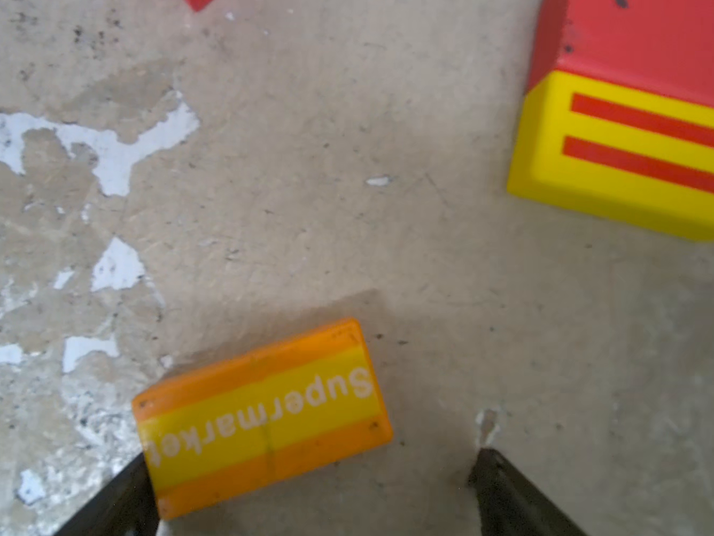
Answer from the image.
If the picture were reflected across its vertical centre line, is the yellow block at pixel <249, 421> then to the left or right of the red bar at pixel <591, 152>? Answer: right
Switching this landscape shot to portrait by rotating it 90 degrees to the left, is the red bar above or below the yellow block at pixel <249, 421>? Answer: above
